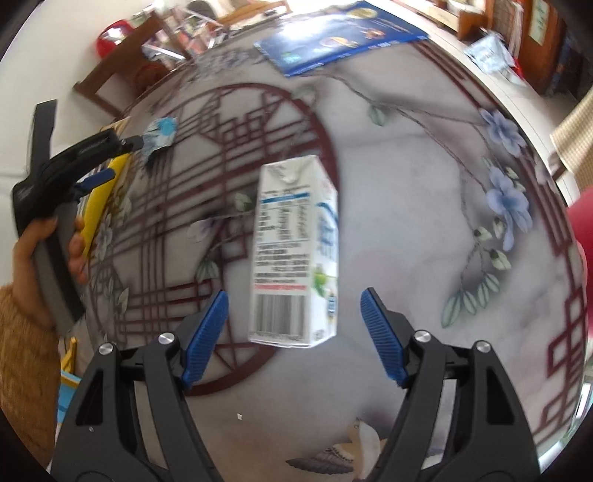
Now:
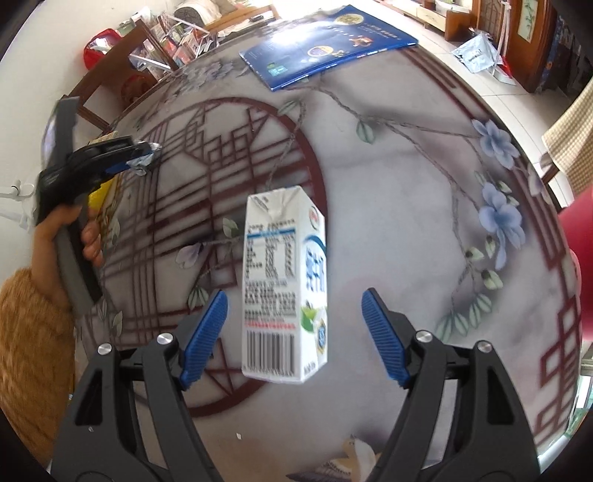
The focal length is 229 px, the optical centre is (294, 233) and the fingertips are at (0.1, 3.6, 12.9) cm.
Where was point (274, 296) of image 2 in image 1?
[287, 257]
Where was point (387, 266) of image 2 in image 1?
[396, 241]
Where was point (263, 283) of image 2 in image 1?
[276, 245]
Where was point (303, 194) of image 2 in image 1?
[317, 165]
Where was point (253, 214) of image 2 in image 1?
[267, 181]
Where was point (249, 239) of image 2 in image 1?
[264, 204]
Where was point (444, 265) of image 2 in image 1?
[453, 243]
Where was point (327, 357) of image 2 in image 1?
[335, 330]
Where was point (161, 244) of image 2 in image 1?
[172, 220]
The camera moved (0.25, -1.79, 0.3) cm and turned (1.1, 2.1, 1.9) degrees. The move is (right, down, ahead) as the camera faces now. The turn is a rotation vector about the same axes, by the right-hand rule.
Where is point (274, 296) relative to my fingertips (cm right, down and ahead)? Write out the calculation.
In image 1: (287, 257)
Lens distortion: small
With the camera's turn undone = (287, 257) rotated by (-1.1, -2.1, -1.9) degrees = (279, 262)
Disparity in y = 262 - 296 = -34 px
Pixels from centre = 262 - 233 = 29 px
Depth = (focal length * move down - pixels from centre * move ahead) / disparity = (229 * (-1.79) - 29 * 0.3) / (-34) = (-409.91 - 8.7) / (-34) = -418.61 / (-34) = 12.3 cm
Right of the camera = (x - centre x) * depth / focal length = (274 - 294) * 12.3 / 229 = -1.1 cm
Down from the camera = (y - centre y) * depth / focal length = (296 - 233) * 12.3 / 229 = 3.4 cm
From the fingertips = (right, down, depth) - fingertips = (-1.1, 3.4, 12.3) - (0.1, 3.6, 12.9) = (-1.2, -0.2, -0.6) cm
Would the fingertips close on that exact spot? yes
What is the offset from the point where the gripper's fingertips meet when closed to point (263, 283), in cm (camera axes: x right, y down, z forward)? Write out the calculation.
In image 1: (276, 245)
Lens distortion: small
With the camera's turn undone = (276, 245) rotated by (-1.1, -2.1, -1.9) degrees = (268, 250)
Disparity in y = 250 - 283 = -33 px
Pixels from centre = 250 - 233 = 17 px
Depth = (focal length * move down - pixels from centre * move ahead) / disparity = (229 * (-1.79) - 17 * 0.3) / (-33) = (-409.91 - 5.1) / (-33) = -415.01 / (-33) = 12.6 cm
Right of the camera: about -1.8 cm
Down from the camera: about 2.9 cm
From the fingertips = (right, down, depth) - fingertips = (-1.8, 2.9, 12.6) - (0.1, 3.6, 12.9) = (-1.9, -0.7, -0.3) cm
Would the fingertips close on that exact spot? yes
